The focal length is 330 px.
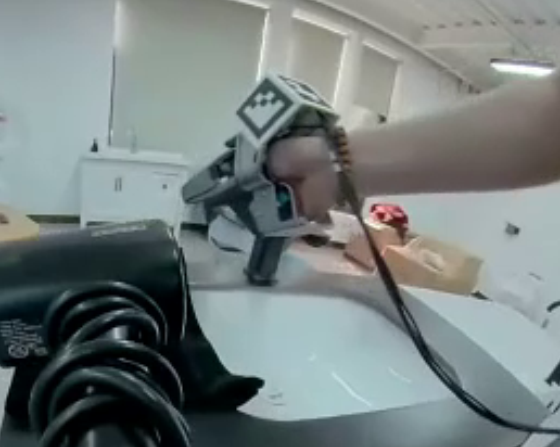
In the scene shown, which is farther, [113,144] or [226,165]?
[113,144]

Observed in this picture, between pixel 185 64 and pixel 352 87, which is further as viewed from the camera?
pixel 352 87

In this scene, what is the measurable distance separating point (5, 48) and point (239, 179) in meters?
3.685

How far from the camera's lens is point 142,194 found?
308.9 centimetres

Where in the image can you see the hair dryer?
(72, 294)

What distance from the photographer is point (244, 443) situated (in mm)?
241

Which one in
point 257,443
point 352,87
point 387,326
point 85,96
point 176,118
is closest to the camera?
point 257,443

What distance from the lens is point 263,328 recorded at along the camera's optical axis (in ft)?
1.641

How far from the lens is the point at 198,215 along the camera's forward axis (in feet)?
12.360

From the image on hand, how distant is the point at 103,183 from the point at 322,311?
2.852 meters

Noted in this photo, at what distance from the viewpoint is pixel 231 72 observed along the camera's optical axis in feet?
12.599

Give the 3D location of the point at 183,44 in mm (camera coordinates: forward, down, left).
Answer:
(3484, -1943, 843)

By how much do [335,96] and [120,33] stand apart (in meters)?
2.616

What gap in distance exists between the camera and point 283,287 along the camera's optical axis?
0.651 m

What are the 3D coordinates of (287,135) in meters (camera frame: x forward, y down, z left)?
(0.370, -0.090, -0.010)

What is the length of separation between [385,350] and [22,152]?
362.8 cm

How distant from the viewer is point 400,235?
4.664 m

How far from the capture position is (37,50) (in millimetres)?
2691
